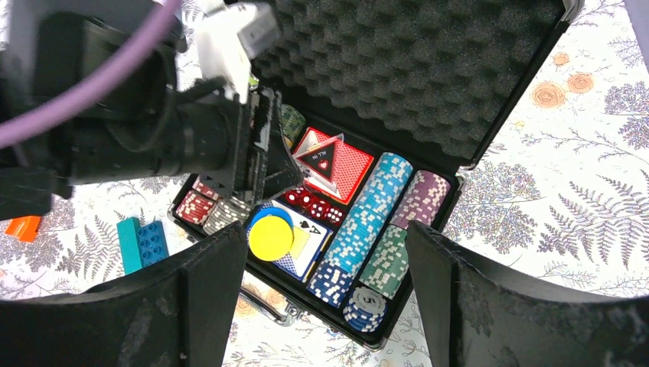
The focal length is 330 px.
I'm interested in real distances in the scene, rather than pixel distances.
point-to-point distance point (x=81, y=103)–point (x=505, y=105): 279 mm
point (x=20, y=261) distance from viewpoint: 467 mm
point (x=216, y=94) depth: 253 mm
